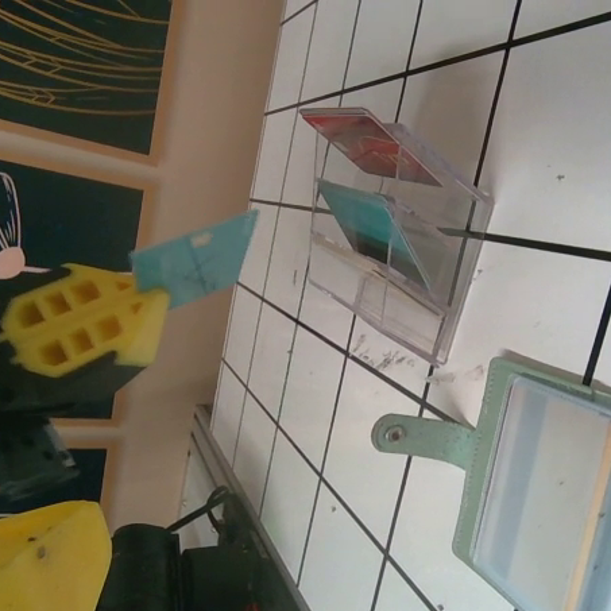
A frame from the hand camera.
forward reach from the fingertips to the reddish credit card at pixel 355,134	21.8 centimeters
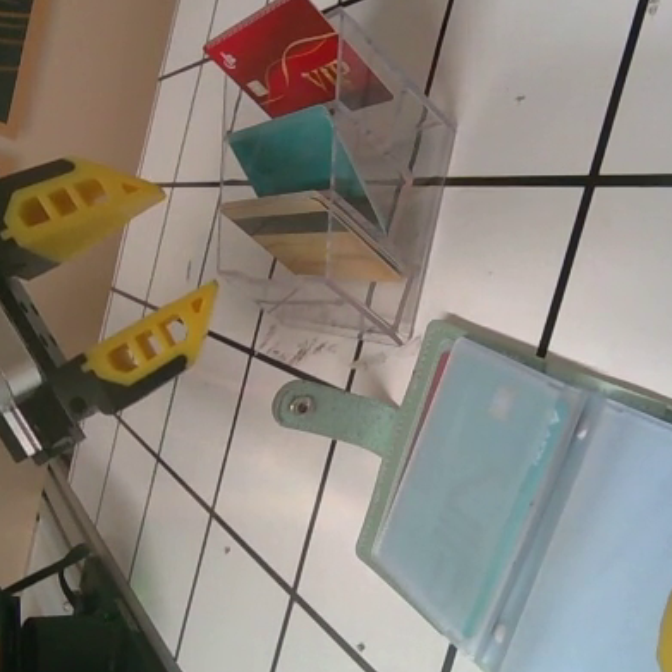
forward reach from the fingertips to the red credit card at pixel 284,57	24.4 centimeters
